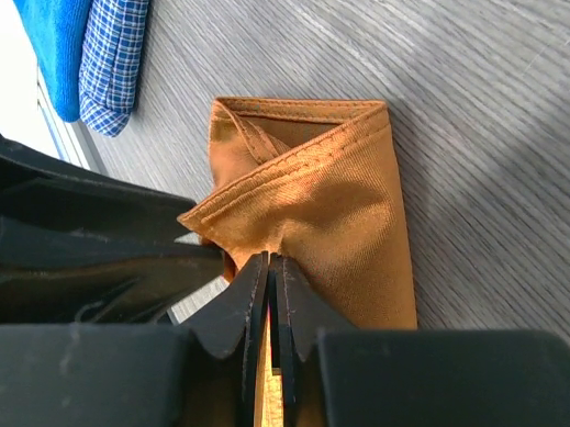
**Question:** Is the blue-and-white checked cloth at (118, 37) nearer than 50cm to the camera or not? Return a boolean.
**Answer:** true

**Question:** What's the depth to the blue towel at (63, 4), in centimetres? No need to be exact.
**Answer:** 25cm

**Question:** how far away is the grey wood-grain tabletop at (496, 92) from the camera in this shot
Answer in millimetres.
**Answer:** 104mm

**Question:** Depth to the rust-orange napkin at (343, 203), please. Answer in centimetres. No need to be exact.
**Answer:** 12cm

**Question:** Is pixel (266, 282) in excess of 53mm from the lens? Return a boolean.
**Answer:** true

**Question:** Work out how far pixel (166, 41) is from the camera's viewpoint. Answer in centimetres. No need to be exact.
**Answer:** 24cm

